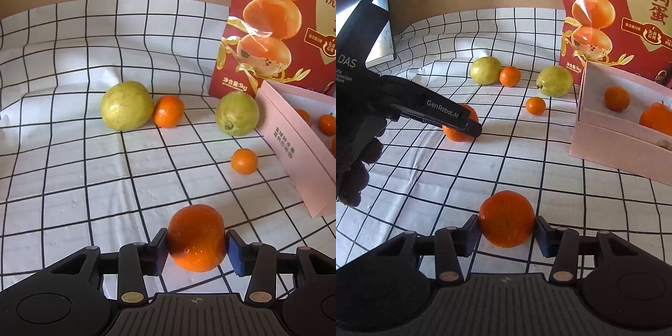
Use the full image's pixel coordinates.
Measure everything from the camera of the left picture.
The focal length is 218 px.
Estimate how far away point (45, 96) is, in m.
0.212
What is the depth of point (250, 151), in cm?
22.9
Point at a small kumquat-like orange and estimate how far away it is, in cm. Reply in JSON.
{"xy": [244, 161], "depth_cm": 22.5}
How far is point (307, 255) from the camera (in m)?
0.083
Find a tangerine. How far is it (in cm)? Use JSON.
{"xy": [168, 111], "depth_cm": 24.6}
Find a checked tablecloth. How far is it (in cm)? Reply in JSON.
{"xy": [65, 176], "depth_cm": 19.6}
